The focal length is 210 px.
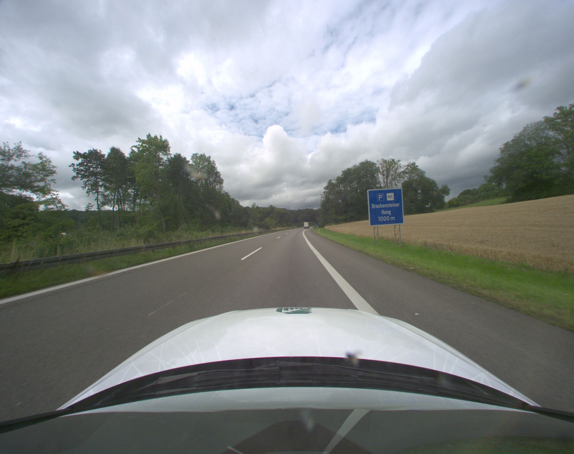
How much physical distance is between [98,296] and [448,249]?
57.3 ft

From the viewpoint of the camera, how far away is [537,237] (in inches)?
494

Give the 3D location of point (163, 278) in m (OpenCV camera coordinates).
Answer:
(-3.90, 1.58, 6.56)

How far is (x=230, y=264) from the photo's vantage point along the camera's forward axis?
29.0 ft

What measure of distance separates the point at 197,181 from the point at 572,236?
57.4m

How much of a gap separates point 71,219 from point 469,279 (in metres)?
40.1

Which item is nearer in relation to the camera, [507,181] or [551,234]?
[551,234]

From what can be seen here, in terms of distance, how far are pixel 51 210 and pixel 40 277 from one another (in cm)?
3155

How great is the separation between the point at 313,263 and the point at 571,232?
1562cm

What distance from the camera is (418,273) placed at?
22.5 ft

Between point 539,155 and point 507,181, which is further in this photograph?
point 507,181

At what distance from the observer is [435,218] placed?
128ft

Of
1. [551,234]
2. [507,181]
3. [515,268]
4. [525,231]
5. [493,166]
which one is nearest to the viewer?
[515,268]

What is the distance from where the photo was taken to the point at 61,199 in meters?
27.5

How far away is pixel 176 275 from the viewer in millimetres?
6999

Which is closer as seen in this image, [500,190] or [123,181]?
[123,181]

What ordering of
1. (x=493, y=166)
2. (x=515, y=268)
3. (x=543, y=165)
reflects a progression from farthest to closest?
(x=493, y=166) > (x=543, y=165) > (x=515, y=268)

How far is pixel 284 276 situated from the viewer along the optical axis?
6.58m

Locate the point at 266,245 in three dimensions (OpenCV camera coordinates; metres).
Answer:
(-2.05, 1.61, 17.99)

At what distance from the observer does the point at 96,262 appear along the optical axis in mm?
7839

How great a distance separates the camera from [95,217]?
44606 millimetres

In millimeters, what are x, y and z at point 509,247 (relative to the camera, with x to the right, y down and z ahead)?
(11235, 1127, 11046)

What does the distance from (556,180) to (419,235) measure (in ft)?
174
